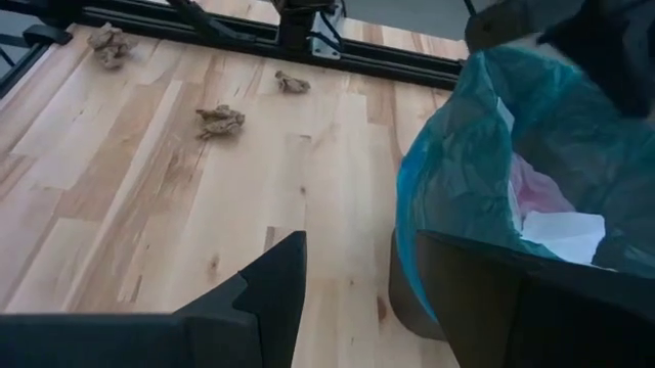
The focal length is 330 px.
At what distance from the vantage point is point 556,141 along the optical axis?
1.029 ft

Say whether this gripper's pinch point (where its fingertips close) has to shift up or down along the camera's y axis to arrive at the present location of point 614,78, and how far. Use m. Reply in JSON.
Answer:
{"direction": "up", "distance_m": 0.086}

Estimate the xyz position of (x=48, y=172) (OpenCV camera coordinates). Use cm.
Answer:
(-33.1, -1.7, 38.7)

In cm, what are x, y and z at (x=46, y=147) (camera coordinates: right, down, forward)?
(-34.8, -4.8, 40.4)

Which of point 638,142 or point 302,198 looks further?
point 302,198

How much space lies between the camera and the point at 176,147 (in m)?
0.439

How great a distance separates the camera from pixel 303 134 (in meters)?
0.494

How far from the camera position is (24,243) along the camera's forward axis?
0.337 meters

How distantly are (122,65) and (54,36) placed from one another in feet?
0.379

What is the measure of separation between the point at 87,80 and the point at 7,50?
130 mm

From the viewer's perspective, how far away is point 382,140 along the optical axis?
517 millimetres

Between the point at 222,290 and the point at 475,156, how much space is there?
196mm

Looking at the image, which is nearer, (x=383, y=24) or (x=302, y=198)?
(x=302, y=198)

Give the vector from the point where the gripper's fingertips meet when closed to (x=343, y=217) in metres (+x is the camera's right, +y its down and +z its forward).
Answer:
(0.009, 0.021, 0.317)

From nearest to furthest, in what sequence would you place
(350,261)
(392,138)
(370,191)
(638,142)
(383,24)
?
(638,142) → (350,261) → (370,191) → (392,138) → (383,24)

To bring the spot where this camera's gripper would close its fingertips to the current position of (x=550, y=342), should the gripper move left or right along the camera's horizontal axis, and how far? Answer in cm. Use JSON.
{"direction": "right", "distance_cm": 2.0}

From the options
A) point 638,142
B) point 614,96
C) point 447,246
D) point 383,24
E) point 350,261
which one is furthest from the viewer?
point 383,24

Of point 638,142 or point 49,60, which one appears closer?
point 638,142

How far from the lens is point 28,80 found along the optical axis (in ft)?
1.502

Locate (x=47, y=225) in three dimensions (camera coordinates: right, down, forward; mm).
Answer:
(-302, 42, 352)

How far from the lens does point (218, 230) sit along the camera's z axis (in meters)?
0.385

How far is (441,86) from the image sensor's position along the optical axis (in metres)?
0.623

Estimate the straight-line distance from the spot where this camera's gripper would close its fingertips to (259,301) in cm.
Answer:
5.0

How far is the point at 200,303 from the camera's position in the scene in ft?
0.211

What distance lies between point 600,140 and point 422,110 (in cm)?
31.2

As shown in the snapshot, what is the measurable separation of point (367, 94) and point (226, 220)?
13.00 inches

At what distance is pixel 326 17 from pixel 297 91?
0.520 ft
